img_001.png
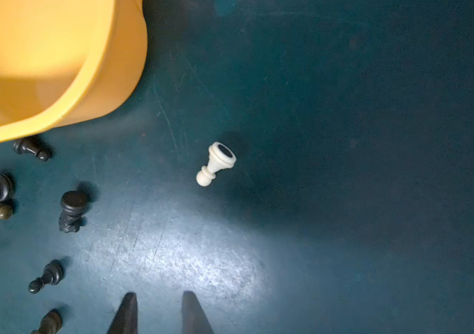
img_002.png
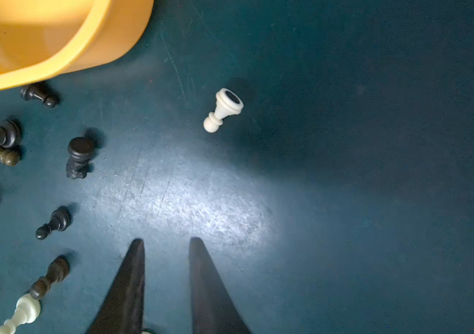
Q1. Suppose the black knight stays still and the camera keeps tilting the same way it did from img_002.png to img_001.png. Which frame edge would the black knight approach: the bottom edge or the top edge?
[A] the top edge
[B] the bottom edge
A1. [B] the bottom edge

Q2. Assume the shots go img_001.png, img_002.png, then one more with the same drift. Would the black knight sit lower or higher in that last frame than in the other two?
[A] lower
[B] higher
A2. [B] higher

